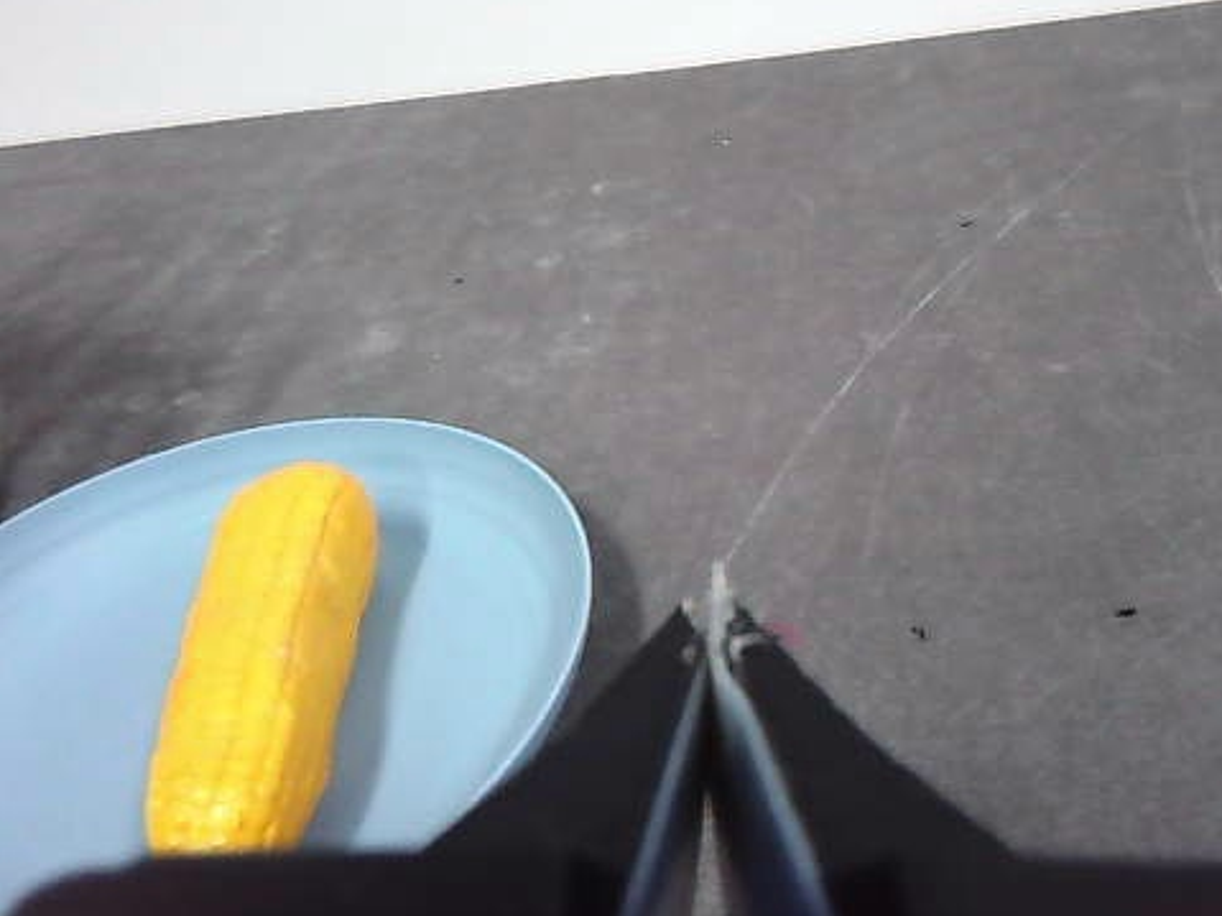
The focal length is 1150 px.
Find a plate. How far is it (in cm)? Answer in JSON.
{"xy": [24, 654], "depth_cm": 32.2}
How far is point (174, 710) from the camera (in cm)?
25.5
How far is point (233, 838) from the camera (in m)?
0.233
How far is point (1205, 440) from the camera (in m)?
0.354
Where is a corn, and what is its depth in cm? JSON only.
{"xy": [269, 641], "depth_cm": 26.7}
